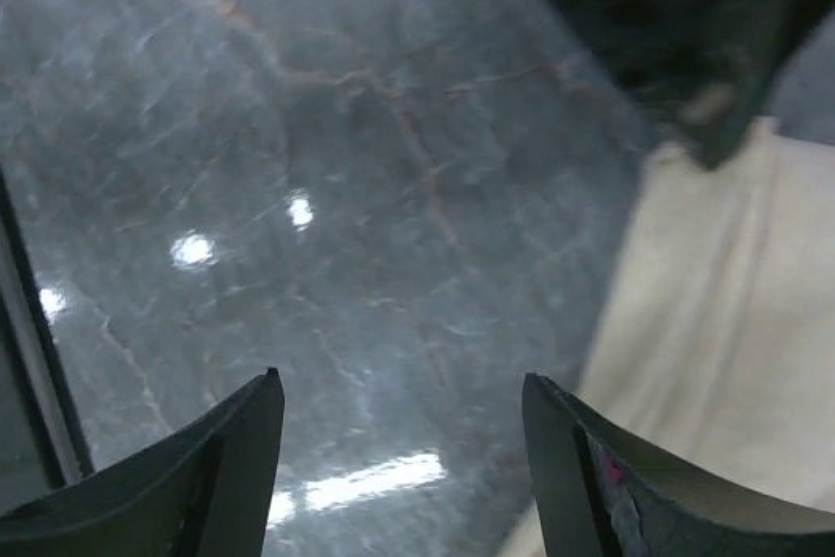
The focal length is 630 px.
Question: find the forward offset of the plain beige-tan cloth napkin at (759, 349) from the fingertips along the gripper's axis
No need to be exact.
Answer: approx. 0.05 m

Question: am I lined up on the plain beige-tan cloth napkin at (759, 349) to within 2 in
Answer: no

